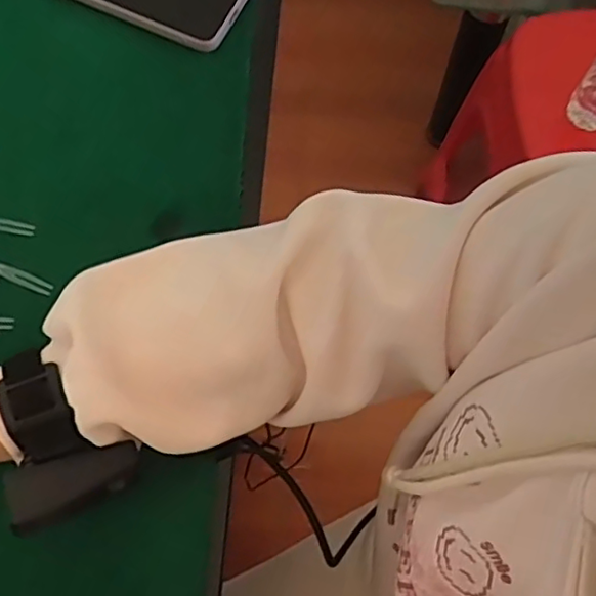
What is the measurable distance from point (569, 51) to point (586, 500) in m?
0.866

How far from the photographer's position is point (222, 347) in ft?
1.214

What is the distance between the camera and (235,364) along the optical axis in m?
0.376

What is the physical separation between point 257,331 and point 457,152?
0.836 meters

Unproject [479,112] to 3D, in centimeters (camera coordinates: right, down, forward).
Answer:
(28.6, -29.2, 102.4)

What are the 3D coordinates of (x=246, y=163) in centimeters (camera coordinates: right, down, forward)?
(-3.8, -9.8, 48.0)

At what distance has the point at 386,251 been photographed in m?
0.343

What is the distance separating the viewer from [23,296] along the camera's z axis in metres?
0.454

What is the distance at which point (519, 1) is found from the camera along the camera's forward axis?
3.029ft

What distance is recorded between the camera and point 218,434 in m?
0.388

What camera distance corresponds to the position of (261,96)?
513 millimetres

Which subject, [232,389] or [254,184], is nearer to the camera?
[232,389]

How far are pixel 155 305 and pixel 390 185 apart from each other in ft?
3.231

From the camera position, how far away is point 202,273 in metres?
0.385

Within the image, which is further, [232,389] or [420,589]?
[232,389]

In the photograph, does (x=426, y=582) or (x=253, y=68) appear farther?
(x=253, y=68)

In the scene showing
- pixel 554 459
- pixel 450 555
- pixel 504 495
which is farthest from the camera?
pixel 450 555

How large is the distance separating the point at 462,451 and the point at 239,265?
16.4 centimetres

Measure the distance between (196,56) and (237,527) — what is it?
1.575ft

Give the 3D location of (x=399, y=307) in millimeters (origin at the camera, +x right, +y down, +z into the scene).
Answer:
(51, 5, 325)

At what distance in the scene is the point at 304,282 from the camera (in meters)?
0.361

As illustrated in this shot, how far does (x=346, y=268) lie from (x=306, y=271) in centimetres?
2.7

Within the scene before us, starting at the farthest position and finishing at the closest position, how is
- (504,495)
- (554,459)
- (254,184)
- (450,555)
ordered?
(254,184)
(450,555)
(504,495)
(554,459)
